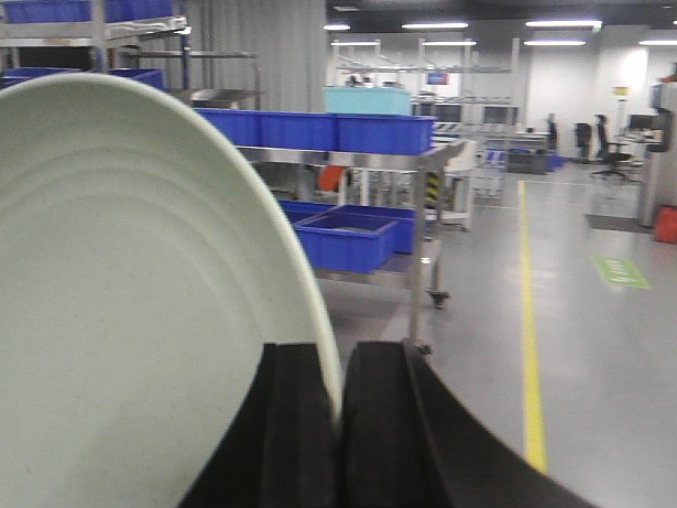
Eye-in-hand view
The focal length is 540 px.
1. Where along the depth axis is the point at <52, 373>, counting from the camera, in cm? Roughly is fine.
approx. 18cm
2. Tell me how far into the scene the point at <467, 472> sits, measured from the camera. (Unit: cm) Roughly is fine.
approx. 7cm
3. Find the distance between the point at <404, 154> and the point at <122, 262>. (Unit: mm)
approx. 2043mm
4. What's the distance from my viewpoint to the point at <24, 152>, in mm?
approx. 183mm
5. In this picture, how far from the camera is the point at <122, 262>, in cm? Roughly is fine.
approx. 18cm
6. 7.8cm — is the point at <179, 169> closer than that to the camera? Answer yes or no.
no
